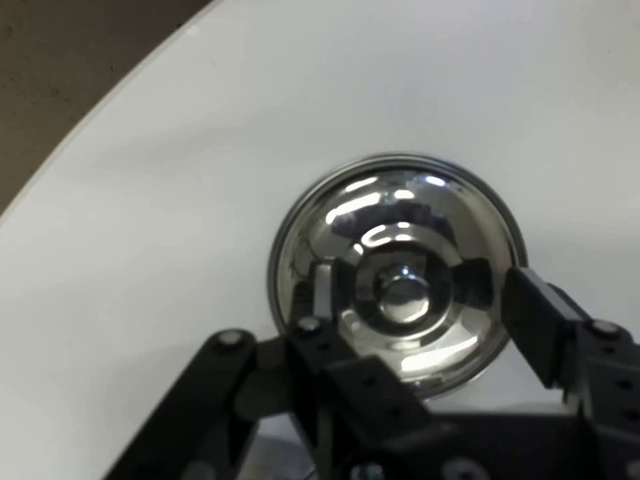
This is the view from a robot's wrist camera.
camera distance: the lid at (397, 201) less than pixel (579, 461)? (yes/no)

no

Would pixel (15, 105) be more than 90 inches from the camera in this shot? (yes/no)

no

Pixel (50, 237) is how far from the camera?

7.5 inches

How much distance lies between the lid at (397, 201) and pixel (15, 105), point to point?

39.3 inches

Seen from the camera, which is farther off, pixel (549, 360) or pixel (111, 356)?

pixel (111, 356)

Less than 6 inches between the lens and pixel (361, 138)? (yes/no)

no

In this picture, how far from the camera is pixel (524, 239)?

7.1 inches

